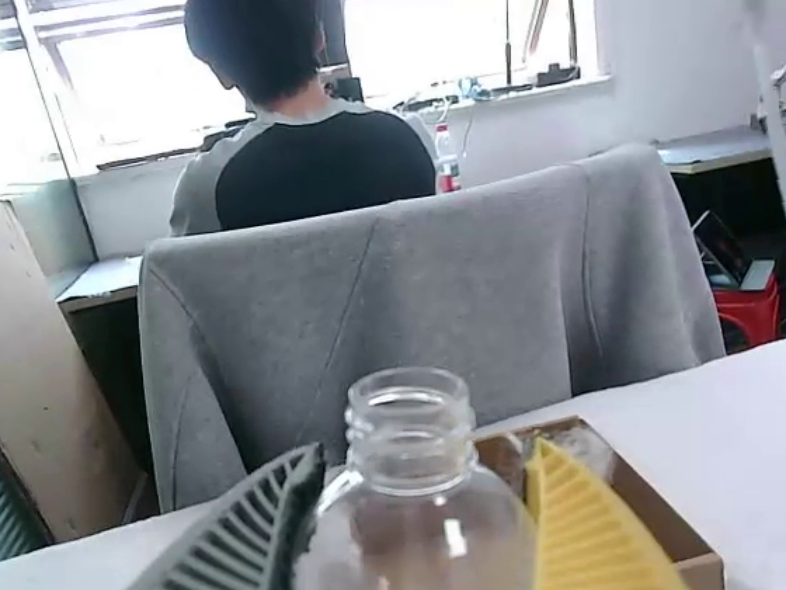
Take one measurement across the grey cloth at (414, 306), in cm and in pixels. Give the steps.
Real size: about 49.6 cm
Edge pixels: (147, 380), (689, 232)
Size in pixels = sqrt((689 - 147)^2 + (380 - 232)^2) = 562 px
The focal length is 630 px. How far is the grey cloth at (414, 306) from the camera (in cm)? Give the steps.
Distance = focal length * real size / size in pixels = 630 * 49.6 / 562 = 55.6 cm
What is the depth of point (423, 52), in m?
2.775
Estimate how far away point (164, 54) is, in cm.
262.0
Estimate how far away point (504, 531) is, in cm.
10.7
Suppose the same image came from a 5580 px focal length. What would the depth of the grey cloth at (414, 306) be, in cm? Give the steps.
Distance = focal length * real size / size in pixels = 5580 * 49.6 / 562 = 492.5 cm
